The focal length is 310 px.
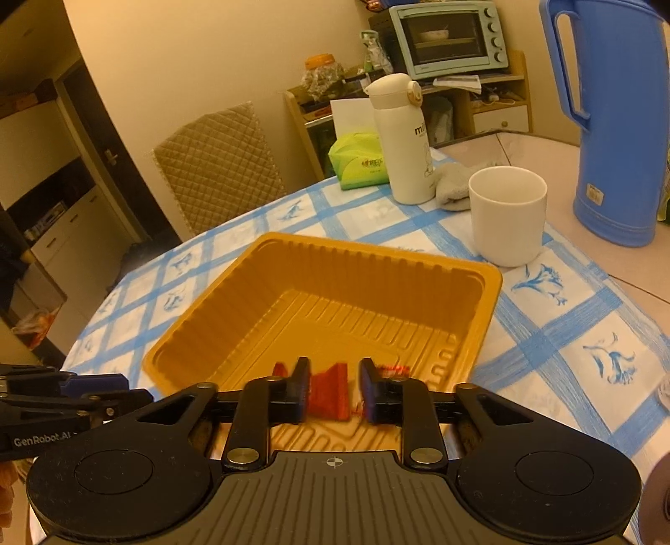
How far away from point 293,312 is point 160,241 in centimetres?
295.8

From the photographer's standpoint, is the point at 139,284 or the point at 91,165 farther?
the point at 91,165

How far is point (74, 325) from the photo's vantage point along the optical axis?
1.704 m

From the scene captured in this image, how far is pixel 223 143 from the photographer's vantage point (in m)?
1.027

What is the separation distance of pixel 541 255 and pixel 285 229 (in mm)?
380

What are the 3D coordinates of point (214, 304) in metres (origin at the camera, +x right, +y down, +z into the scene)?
(-0.130, 0.016, 0.321)

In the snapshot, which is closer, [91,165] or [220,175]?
[220,175]

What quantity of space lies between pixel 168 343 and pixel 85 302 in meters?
2.399

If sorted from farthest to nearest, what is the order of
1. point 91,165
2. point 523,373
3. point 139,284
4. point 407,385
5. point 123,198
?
1. point 123,198
2. point 91,165
3. point 139,284
4. point 523,373
5. point 407,385

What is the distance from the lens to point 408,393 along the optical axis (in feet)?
0.279

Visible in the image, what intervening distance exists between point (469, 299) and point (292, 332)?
184mm

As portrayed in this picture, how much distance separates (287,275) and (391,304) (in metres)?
0.139

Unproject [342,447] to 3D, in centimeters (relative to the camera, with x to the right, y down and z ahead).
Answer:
(0.6, 12.3, 22.4)

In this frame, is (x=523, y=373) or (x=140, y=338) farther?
(x=140, y=338)

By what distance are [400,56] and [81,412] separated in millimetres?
1211

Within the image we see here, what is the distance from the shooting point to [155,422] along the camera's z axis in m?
0.068

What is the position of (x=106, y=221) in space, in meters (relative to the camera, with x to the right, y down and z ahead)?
(-2.190, -0.654, 2.379)

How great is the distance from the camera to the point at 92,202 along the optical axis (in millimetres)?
2195

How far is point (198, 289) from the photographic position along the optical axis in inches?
17.98

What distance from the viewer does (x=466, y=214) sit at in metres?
0.384

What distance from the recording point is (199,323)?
31.0 cm

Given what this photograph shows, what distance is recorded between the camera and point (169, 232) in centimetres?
283.6

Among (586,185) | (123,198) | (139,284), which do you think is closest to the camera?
(586,185)
